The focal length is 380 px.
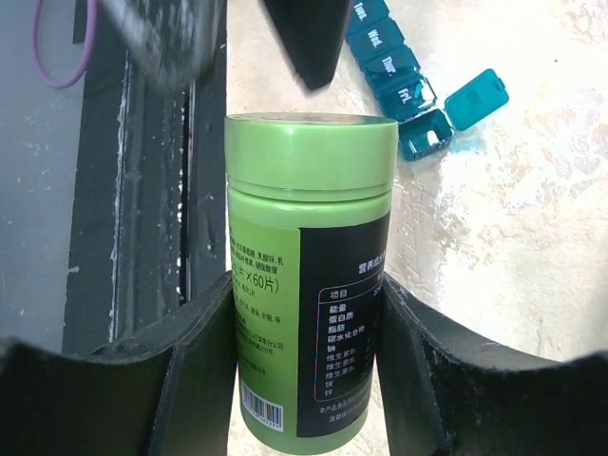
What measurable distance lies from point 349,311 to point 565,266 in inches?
9.00

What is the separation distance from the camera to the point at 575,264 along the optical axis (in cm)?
25.9

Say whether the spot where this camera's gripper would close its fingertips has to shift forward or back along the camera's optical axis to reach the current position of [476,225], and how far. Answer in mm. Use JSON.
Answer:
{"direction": "forward", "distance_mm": 128}

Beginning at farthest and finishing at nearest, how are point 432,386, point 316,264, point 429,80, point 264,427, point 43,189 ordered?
point 43,189 → point 429,80 → point 264,427 → point 316,264 → point 432,386

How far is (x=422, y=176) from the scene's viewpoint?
292 mm

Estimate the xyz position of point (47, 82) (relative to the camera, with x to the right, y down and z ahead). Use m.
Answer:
(-0.271, -0.156, 0.380)

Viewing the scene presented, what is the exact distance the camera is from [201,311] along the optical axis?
100 millimetres

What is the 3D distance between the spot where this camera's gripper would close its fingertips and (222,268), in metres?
0.182

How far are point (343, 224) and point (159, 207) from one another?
28.0 cm

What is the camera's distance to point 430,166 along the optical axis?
0.292m

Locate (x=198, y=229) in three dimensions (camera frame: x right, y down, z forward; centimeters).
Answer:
(-9.9, -0.4, 32.7)

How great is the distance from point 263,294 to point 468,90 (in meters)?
0.233

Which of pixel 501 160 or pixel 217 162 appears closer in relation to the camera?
pixel 501 160

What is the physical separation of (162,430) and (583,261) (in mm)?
290

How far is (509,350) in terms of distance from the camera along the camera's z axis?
0.074 m

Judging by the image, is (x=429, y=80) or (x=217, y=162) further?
(x=217, y=162)

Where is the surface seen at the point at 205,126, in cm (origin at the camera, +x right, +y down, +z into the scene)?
(-9.7, -9.8, 34.3)

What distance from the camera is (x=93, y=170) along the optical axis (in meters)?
0.350

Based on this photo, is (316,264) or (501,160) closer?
(316,264)

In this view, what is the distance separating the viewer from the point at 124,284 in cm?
32.4

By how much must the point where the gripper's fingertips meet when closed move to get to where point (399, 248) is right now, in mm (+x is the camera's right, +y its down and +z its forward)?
(69, -7, 137)

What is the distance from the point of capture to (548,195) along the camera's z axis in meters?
0.270

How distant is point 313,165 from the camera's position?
3.42 inches

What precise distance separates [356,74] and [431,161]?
0.101 metres

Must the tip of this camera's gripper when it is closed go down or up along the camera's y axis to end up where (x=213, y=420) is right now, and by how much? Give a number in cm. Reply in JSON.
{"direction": "down", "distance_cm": 3.3}

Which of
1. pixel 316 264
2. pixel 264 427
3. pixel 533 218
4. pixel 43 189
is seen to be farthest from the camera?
pixel 43 189

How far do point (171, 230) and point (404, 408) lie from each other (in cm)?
27.7
